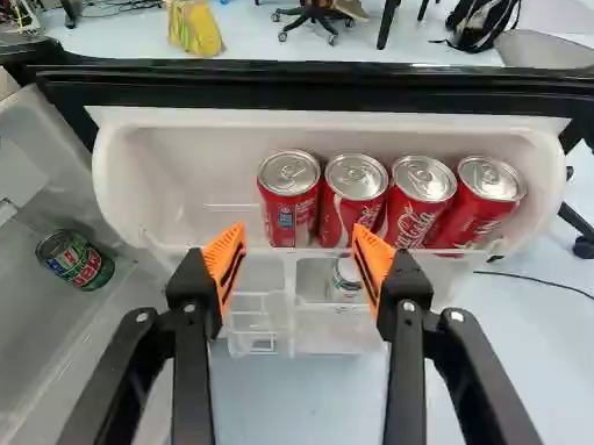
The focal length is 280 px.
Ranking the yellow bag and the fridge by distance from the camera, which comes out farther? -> The yellow bag
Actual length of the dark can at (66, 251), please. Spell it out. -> Twelve centimetres
